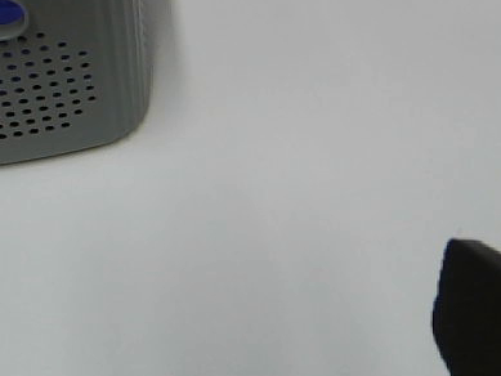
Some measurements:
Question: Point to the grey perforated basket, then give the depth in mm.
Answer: (17,32), 348 mm

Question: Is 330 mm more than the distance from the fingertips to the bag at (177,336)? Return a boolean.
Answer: No bag in this image.

